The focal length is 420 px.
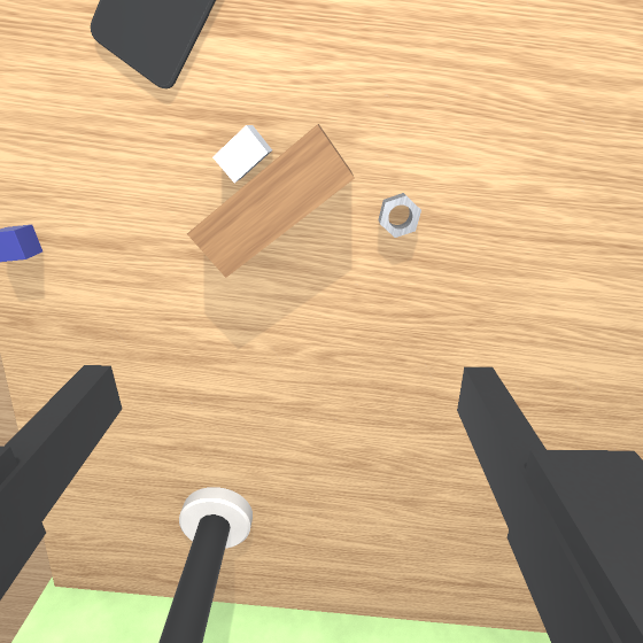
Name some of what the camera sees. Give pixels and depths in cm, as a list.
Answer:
- nut (405, 225): 37.6 cm
- cube (18, 243): 37.6 cm
- block (272, 201): 33.4 cm

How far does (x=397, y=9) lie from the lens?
0.320 m

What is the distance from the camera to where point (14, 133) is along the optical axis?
36.2 cm

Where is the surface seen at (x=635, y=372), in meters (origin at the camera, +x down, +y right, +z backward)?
(0.054, 0.331, -0.448)

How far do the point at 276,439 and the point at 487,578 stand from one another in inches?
14.65

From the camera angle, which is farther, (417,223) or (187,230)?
(187,230)

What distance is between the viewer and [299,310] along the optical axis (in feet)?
1.399

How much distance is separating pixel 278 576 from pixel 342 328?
40.0cm

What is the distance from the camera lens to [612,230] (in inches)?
15.19

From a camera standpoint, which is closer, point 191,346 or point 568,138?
point 568,138

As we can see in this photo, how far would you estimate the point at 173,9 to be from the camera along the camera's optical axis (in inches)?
12.45

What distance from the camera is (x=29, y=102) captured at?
13.86 inches

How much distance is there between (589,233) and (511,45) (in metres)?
0.176

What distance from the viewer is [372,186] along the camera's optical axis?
1.228 feet

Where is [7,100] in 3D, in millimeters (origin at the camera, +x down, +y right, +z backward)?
(-183, -260, -352)

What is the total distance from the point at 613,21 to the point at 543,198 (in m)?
0.132

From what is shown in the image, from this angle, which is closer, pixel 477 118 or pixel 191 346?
pixel 477 118

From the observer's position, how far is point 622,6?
31.6 centimetres
